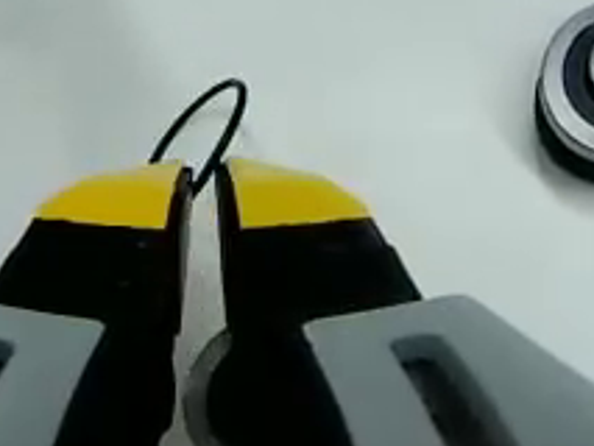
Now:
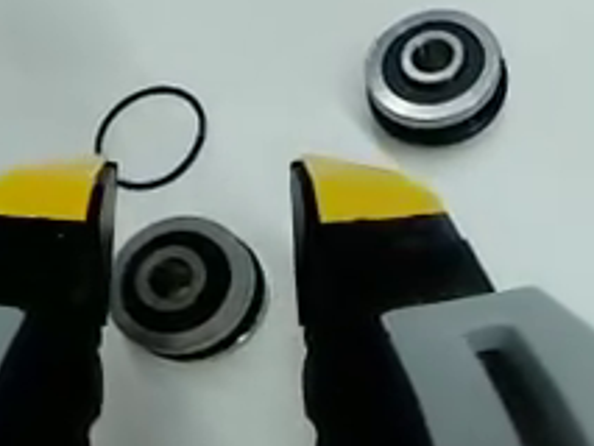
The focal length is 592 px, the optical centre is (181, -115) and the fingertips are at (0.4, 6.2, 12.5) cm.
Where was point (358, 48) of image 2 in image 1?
[511, 48]
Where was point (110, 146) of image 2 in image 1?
[177, 146]
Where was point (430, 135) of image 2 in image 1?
out of view
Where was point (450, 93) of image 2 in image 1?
out of view
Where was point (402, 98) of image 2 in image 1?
[588, 122]
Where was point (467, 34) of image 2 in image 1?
out of view
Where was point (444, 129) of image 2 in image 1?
out of view
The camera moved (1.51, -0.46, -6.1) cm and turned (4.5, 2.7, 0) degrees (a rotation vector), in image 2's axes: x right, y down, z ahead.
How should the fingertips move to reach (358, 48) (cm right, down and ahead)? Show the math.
Same point in image 1: (511, 48)
Lens distortion: too large to triangulate
Depth by eye ~ 19.4 cm
Right of the camera ~ 6.2 cm
Down from the camera ~ 5.7 cm
From the fingertips = (right, down, depth) - fingertips = (6.2, 5.7, 19.4) - (0.4, 6.2, 12.5) = (5.8, -0.5, 6.9) cm
Between the fingers? no
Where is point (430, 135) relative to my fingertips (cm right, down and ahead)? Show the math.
Same point in image 1: out of view, so can't triangulate
Depth by eye ~ 14.6 cm
Right of the camera ~ 7.0 cm
Down from the camera ~ 7.1 cm
From the fingertips = (right, down, depth) - fingertips = (7.0, 7.1, 14.6) - (0.4, 6.2, 12.5) = (6.6, 0.9, 2.1) cm
Between the fingers? no
